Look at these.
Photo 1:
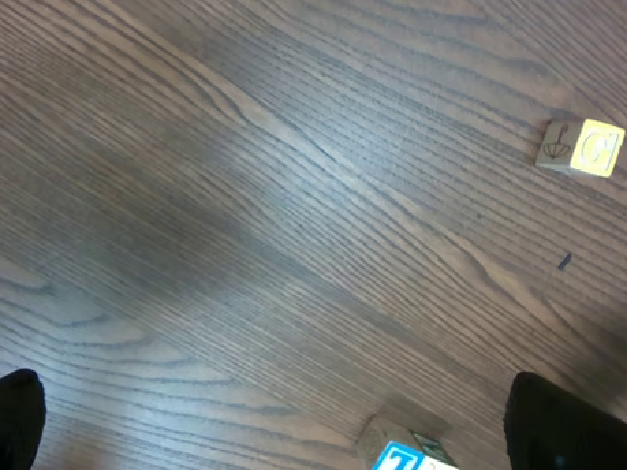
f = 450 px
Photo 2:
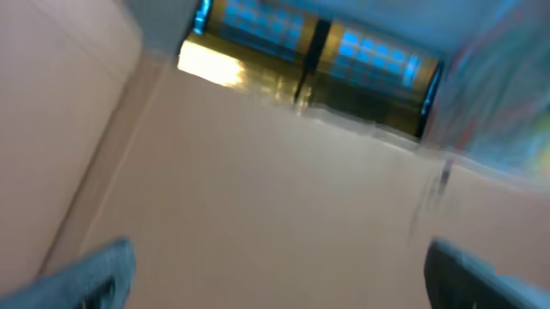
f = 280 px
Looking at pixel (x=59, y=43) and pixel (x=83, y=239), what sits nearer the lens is pixel (x=59, y=43).
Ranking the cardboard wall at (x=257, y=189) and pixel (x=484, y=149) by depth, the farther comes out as pixel (x=484, y=149).
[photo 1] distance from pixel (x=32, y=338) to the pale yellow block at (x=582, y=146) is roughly 36.0 centimetres
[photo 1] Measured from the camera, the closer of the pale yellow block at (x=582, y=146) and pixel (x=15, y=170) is pixel (x=15, y=170).
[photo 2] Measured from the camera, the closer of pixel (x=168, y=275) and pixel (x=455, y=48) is pixel (x=168, y=275).
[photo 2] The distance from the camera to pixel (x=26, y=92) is 59.5 centimetres.
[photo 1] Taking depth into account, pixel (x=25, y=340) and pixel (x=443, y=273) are 27.8 centimetres apart.
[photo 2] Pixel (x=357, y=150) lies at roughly 82.1 centimetres from the camera.
